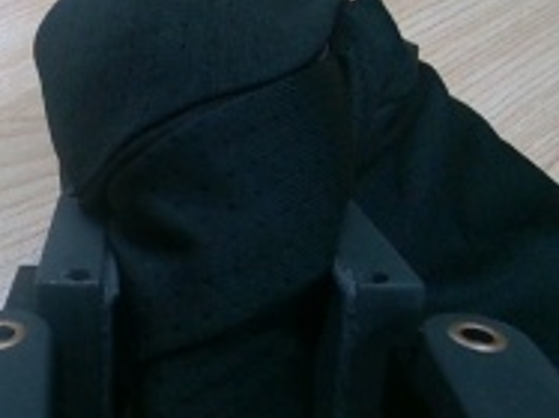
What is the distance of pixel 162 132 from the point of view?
0.272 ft

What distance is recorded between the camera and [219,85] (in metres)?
0.085

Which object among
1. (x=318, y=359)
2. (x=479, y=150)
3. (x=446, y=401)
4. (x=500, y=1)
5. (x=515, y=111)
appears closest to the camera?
(x=446, y=401)

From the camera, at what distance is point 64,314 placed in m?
0.075

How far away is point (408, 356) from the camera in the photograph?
3.19 inches

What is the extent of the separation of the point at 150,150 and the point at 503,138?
14.6 centimetres

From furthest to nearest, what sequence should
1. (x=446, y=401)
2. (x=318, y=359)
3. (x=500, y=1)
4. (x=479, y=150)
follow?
(x=500, y=1), (x=479, y=150), (x=318, y=359), (x=446, y=401)

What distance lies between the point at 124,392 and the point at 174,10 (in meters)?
0.053

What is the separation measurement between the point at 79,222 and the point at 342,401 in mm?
42

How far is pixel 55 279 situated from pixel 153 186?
0.018 meters

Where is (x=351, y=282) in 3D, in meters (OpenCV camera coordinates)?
(0.008, 0.009, 0.083)

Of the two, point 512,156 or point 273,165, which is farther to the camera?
point 512,156

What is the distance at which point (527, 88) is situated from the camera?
8.65 inches

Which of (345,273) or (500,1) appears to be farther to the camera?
(500,1)

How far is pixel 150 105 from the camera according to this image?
8.5 cm

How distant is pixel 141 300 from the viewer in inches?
3.28

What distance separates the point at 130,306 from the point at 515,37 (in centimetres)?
19.1

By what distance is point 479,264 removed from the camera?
16.8cm

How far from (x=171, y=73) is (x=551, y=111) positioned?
0.531ft

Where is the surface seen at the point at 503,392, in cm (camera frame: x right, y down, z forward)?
(2.1, 1.7, 6.8)

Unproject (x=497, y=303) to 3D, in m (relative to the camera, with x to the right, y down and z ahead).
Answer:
(0.047, 0.021, 0.158)

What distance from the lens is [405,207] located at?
0.176 metres

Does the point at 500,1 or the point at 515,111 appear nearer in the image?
the point at 515,111
